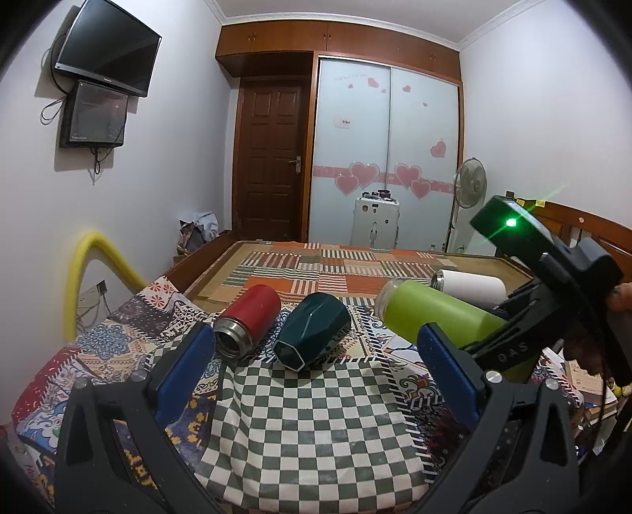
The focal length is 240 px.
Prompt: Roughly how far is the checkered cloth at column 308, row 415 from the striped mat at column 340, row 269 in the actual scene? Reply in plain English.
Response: Measured in 3D, the distance from the checkered cloth at column 308, row 415 to the striped mat at column 340, row 269 is 91 cm.

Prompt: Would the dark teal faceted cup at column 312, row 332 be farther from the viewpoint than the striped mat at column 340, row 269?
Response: No

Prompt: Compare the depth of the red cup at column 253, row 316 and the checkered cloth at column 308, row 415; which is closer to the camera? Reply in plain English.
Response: Of the checkered cloth at column 308, row 415 and the red cup at column 253, row 316, the one nearer the lens is the checkered cloth.

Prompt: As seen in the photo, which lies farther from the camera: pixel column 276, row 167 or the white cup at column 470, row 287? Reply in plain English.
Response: Of pixel column 276, row 167 and the white cup at column 470, row 287, the more remote from the camera is pixel column 276, row 167.

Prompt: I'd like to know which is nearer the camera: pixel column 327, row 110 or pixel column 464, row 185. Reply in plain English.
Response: In the comparison between pixel column 327, row 110 and pixel column 464, row 185, the closer to the camera is pixel column 464, row 185.

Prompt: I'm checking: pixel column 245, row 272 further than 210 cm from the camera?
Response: No

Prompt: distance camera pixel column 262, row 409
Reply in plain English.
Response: Pixel column 262, row 409 lies at roughly 20 cm from the camera.

